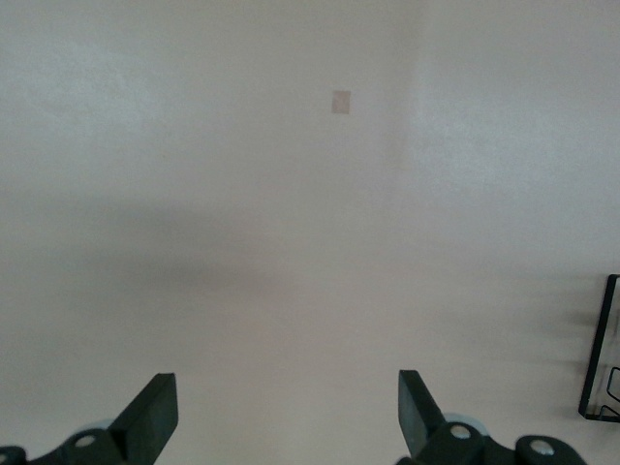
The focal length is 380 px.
What's the distance between the holder at pixel (600, 358) and the spot at pixel (395, 184)? Roughly is fine. Answer: 411 millimeters
Please compute the straight-line distance between the spot at pixel (40, 444) and the spot at pixel (265, 236). Roughly is fine. Answer: 499 millimeters
camera to the spot at pixel (537, 309) distance pls
Roughly is fine. Answer: 550 millimeters
i need the depth for the holder at pixel (600, 358)
Roughly is fine. Answer: 561 millimeters
The spot at pixel (246, 271) — depth? Roughly is fine. Answer: 544 millimeters
